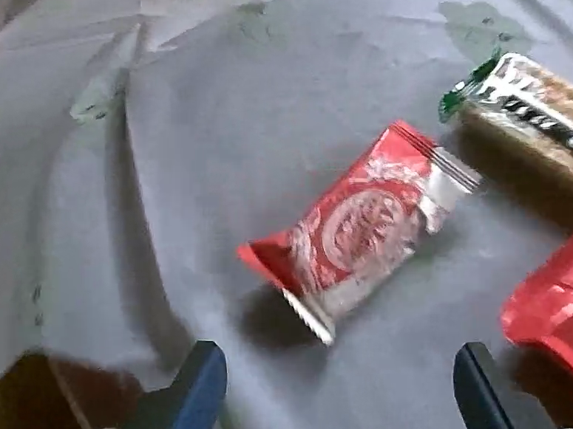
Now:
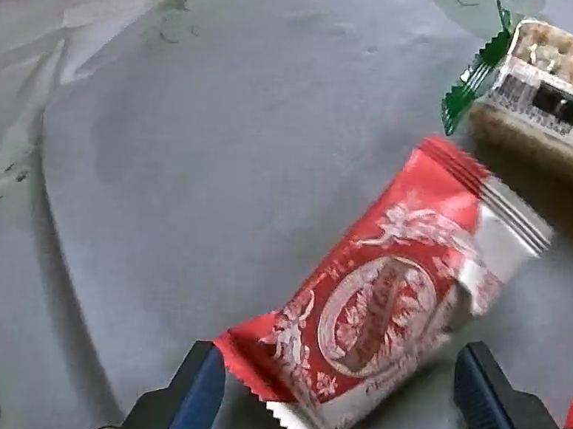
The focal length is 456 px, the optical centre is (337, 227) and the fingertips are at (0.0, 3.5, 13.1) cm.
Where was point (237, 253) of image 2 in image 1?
[273, 184]
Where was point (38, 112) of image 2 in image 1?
[121, 71]
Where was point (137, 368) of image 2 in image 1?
[185, 259]
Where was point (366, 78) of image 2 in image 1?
[388, 81]
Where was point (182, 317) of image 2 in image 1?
[225, 224]
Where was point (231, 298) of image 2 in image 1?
[263, 214]
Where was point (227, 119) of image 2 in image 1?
[281, 94]
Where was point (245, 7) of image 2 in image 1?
[304, 21]
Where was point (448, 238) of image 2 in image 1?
[411, 181]
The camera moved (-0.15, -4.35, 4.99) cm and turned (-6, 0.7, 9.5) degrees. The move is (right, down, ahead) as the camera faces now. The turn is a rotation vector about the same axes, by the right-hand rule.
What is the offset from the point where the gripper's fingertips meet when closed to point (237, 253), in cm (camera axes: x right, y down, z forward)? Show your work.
Same point in image 1: (273, 184)
Lens distortion: small
With the camera's turn undone = (273, 184) rotated by (6, -0.7, -9.5) degrees = (256, 147)
Disparity in y = 147 - 253 = -106 px
Pixels from centre = 147 - 227 = -80 px
Depth = (focal length * move down - pixels from centre * move ahead) / disparity = (456 * (-4.35) - (-80) * 4.99) / (-106) = (-1983.6 - (-399.2)) / (-106) = -1584.4 / (-106) = 14.9 cm
Right of the camera = (x - centre x) * depth / focal length = (237 - 337) * 14.9 / 456 = -3.3 cm
Down from the camera = (y - centre y) * depth / focal length = (253 - 227) * 14.9 / 456 = 0.8 cm
From the fingertips = (right, down, depth) - fingertips = (-3.3, 0.8, 14.9) - (0.0, 3.5, 13.1) = (-3.3, -2.7, 1.8) cm
Between the fingers? no
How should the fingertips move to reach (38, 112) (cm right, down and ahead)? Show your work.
Same point in image 1: (121, 71)
Lens distortion: significant, but it mostly cancels in the depth
With the camera's turn undone = (121, 71) rotated by (6, -0.7, -9.5) degrees = (78, 55)
Disparity in y = 55 - 112 = -57 px
Pixels from centre = 55 - 227 = -172 px
Depth = (focal length * move down - pixels from centre * move ahead) / disparity = (456 * (-4.35) - (-172) * 4.99) / (-57) = (-1983.6 - (-858.28)) / (-57) = -1125.32 / (-57) = 19.7 cm
Right of the camera ≈ -15.8 cm
Down from the camera ≈ -6.0 cm
From the fingertips = (right, down, depth) - fingertips = (-15.8, -6.0, 19.7) - (0.0, 3.5, 13.1) = (-15.8, -9.5, 6.6) cm
Between the fingers? no
